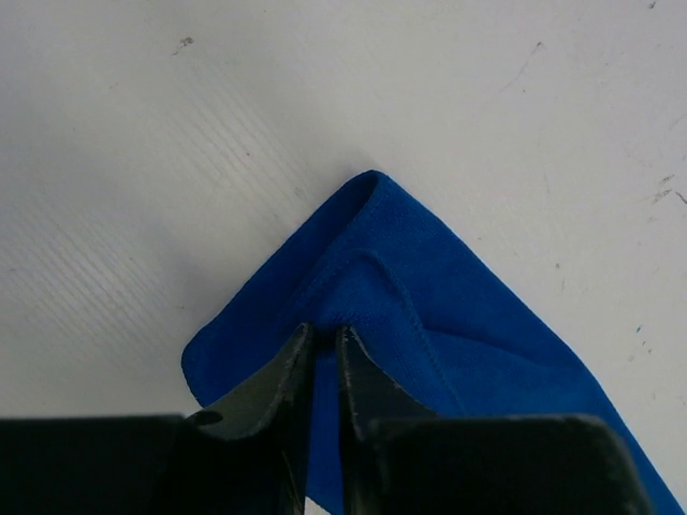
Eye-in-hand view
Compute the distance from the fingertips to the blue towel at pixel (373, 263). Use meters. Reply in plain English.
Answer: I'd put it at 0.048 metres.
